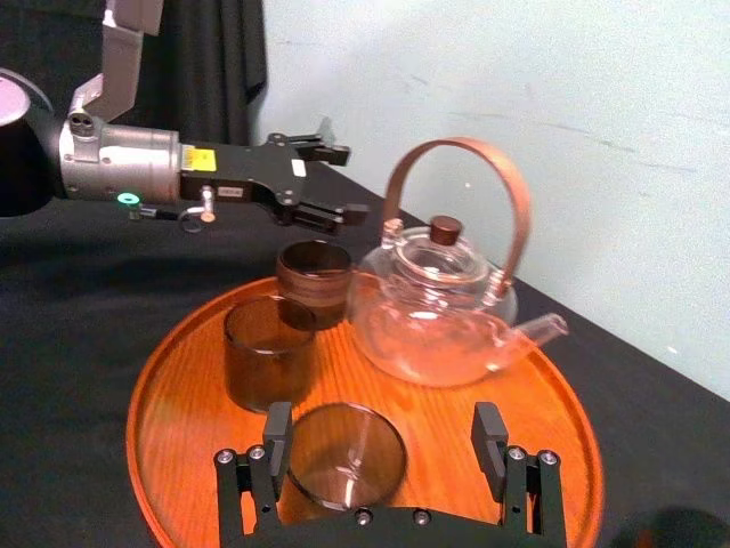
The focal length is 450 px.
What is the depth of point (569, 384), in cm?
39.7
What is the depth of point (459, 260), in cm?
35.8
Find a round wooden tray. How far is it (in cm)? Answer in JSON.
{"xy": [184, 419], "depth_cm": 31.0}
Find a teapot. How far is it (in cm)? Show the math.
Pixel: (431, 308)
Edges: (408, 153), (473, 380)
Apparent span = sqrt((473 - 408)**2 + (380 - 153)**2) = 236 px
Physical span ~ 18.8 cm
Distance from the camera = focal length * physical span / apparent span = 450 * 18.8 / 236 = 35.8 cm
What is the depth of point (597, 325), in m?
0.486
